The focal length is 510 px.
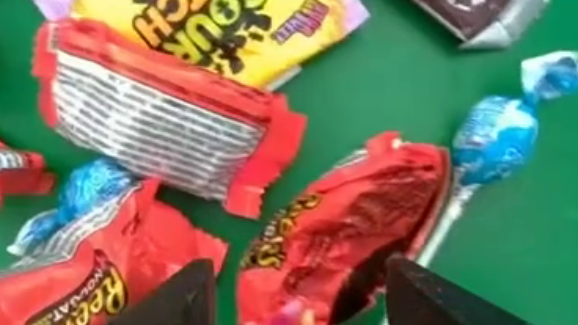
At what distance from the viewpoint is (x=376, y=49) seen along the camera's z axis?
0.16 metres

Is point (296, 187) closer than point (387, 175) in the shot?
No

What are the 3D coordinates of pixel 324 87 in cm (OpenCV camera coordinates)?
(1.0, -2.2, 15.4)

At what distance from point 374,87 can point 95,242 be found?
90mm

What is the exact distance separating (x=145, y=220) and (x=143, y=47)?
4.6 centimetres

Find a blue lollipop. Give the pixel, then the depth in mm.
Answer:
[493,135], 134 mm

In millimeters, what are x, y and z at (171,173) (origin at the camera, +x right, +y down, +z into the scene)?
(-31, 3, 136)

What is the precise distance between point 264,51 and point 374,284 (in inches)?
2.89

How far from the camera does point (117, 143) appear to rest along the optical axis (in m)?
0.13

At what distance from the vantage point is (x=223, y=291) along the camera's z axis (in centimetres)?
14.5

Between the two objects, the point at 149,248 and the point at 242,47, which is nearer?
the point at 149,248

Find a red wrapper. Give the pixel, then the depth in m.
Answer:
(343, 241), 0.111 m

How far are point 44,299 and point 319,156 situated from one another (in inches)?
3.33

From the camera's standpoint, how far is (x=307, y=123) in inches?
6.00

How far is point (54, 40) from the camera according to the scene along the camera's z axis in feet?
0.45

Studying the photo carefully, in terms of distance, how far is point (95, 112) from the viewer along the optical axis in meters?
0.13

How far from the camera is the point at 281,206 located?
14.8 cm

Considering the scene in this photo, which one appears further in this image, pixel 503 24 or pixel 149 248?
pixel 503 24

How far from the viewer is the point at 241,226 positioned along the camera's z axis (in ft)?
0.48
